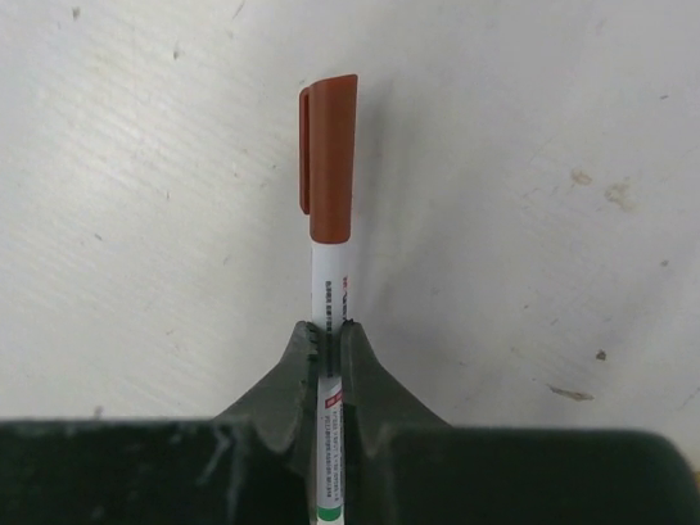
Q1. Depth comparison between the surface at (596, 27) and the surface at (40, 360): which is farther?
A1. The surface at (40, 360).

Q2. Depth of the surface at (495, 143) from the viewer? No need to be exact.
A2. Roughly 15 centimeters.

Q3. What's the distance from my viewpoint to the surface at (126, 344)? No need to be exact.
A3. Roughly 16 centimeters.

